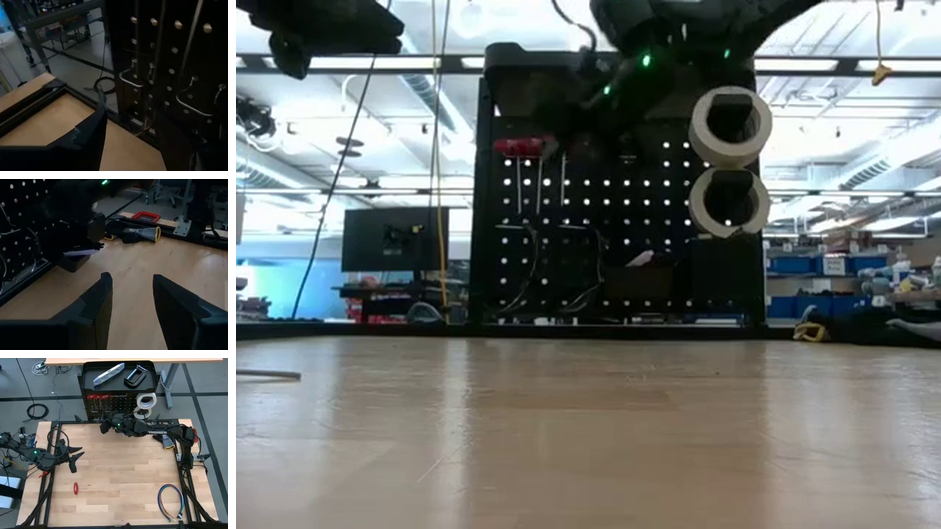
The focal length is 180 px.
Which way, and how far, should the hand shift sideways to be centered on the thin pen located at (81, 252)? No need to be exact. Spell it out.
Left: nine centimetres
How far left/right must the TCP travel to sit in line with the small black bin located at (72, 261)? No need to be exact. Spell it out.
Left: eleven centimetres
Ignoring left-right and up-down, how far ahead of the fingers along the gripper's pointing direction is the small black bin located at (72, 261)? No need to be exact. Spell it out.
Twenty-nine centimetres
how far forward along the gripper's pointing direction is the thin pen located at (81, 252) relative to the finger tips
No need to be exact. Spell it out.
Thirty-two centimetres
